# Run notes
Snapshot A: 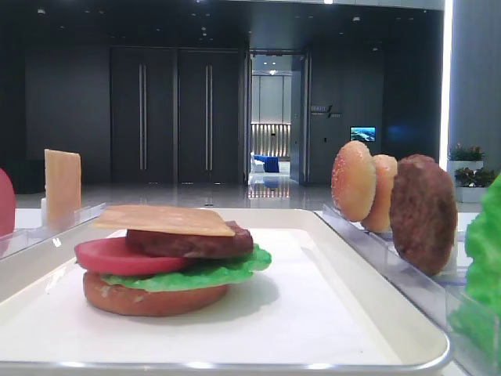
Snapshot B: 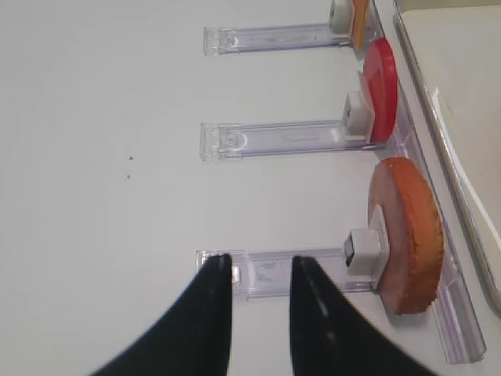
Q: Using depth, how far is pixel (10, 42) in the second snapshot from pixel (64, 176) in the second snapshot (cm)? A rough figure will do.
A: about 22 cm
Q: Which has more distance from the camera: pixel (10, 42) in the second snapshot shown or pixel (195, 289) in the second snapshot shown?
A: pixel (10, 42) in the second snapshot shown
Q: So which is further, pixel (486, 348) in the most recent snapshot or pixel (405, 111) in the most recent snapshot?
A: pixel (405, 111) in the most recent snapshot
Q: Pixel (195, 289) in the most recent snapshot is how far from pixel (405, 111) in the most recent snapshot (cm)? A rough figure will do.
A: about 34 cm
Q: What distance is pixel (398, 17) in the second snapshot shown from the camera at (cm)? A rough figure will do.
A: about 47 cm
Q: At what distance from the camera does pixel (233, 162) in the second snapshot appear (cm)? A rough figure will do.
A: about 40 cm
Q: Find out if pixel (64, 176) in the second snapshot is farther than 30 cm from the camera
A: yes
